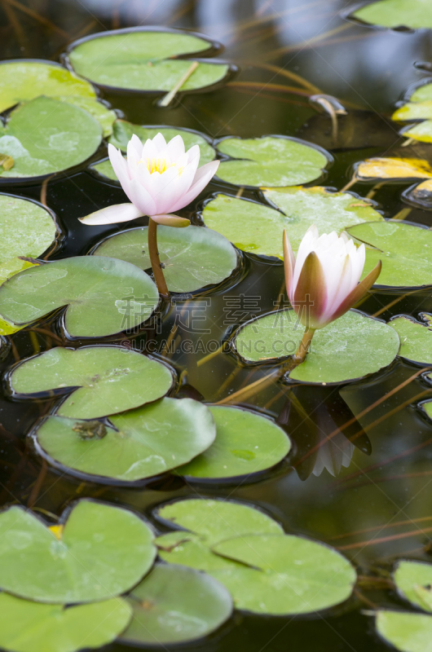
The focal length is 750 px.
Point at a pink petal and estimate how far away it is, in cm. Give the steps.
Position in the image: (112, 214)
Opposite edges: (79, 220), (139, 210)
Span in pixels = √((139 - 79)² + (220 - 210)²) = 61 px
Actual span ≈ 6.0 cm
Distance from the camera = focal length · actual span / span in pixels = 750 · 6.0 / 61 = 73.8 cm
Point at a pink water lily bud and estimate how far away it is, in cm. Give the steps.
Position in the image: (155, 179)
Opposite edges: (80, 220), (218, 161)
Span in pixels = √((218 - 80)² + (220 - 161)²) = 150 px
Actual span ≈ 14.6 cm
Distance from the camera = focal length · actual span / span in pixels = 750 · 14.6 / 150 = 73.0 cm
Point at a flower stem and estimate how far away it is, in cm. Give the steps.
Position in the image: (156, 259)
Opposite edges: (149, 218), (164, 298)
Span in pixels = √((164 - 149)² + (298 - 218)²) = 81 px
Actual span ≈ 8.4 cm
Distance from the camera = focal length · actual span / span in pixels = 750 · 8.4 / 81 = 77.8 cm
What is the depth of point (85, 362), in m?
0.70
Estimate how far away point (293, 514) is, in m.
0.64
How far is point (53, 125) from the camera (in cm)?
97.4
